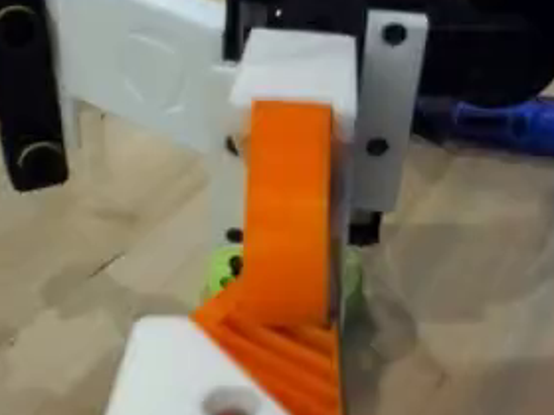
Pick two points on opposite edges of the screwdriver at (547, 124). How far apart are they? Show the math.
True span ≈ 4.4 cm
Edge pixels: (545, 155), (550, 98)
Apparent span = √((550 − 545)² + (155 − 98)²) = 57 px
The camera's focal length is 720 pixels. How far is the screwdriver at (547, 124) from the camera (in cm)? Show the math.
Distance from the camera = focal length × true span / apparent span = 720 × 4.4 / 57 = 55.6 cm
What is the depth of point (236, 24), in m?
0.23
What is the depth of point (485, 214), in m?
0.51
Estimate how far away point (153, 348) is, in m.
0.12
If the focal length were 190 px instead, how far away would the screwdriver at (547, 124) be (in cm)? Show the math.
Distance from the camera = focal length × true span / apparent span = 190 × 4.4 / 57 = 14.7 cm
